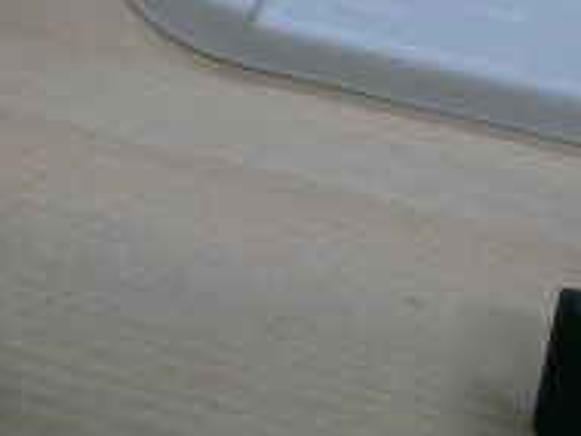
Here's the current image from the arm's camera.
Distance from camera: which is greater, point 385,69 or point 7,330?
point 385,69

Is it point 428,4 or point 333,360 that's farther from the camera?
point 428,4

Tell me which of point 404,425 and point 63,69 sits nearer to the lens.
point 404,425

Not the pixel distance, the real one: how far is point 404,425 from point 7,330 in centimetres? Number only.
6.1

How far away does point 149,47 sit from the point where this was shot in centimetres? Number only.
13.1

